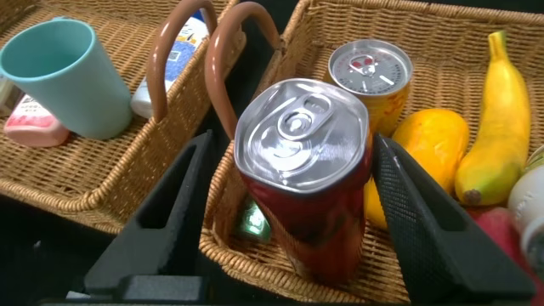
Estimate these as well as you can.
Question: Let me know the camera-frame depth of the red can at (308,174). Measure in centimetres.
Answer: Approximately 9.4 centimetres

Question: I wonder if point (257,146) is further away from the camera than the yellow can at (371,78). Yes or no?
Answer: No

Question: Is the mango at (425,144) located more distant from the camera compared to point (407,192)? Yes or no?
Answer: Yes

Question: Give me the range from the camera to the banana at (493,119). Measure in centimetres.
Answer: Approximately 23.7 centimetres

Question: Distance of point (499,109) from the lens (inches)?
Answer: Approximately 9.5 inches

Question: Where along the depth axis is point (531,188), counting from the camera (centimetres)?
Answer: Approximately 13.6 centimetres

